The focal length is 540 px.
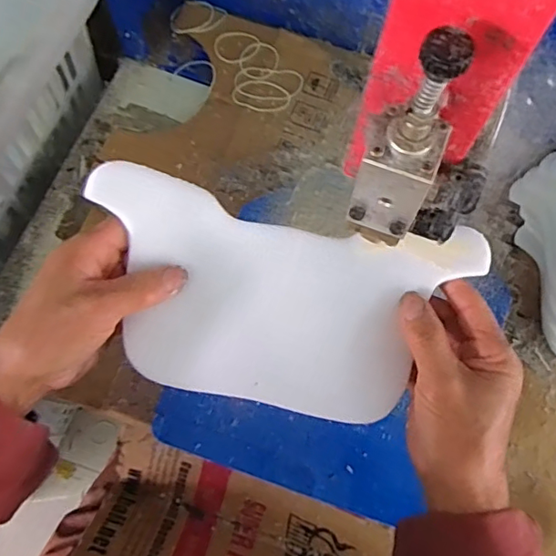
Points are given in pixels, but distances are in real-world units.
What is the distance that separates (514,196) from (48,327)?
1.439ft

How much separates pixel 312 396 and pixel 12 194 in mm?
430

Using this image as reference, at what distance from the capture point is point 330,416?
1.153 feet

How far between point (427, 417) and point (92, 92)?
570 millimetres

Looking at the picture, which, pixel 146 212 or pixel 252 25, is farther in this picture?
pixel 252 25

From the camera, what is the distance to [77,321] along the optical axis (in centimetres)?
31.6

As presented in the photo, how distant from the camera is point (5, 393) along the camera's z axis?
0.317 meters

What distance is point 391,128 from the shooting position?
0.813 feet

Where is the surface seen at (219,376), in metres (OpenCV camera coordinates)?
(-0.038, 0.064, 0.352)

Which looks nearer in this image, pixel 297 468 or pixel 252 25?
pixel 297 468

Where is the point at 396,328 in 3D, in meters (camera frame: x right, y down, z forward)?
(0.078, 0.033, 0.357)

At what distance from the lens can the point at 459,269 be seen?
13.91 inches

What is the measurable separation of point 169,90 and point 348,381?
439 millimetres

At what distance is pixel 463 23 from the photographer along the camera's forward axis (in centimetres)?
20.6

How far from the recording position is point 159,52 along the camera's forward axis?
65.0 centimetres

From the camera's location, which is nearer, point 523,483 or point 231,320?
point 231,320

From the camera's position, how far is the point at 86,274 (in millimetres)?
332

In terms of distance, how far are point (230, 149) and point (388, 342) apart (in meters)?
0.339

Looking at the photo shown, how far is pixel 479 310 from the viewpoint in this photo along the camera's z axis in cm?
34.6

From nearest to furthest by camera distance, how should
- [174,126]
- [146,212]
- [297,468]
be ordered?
[146,212] < [297,468] < [174,126]

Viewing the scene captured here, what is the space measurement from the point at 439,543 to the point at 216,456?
9.39 inches

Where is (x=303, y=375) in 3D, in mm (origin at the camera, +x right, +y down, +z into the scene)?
(17, 63, 354)

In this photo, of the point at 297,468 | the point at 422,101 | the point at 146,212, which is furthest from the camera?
the point at 297,468
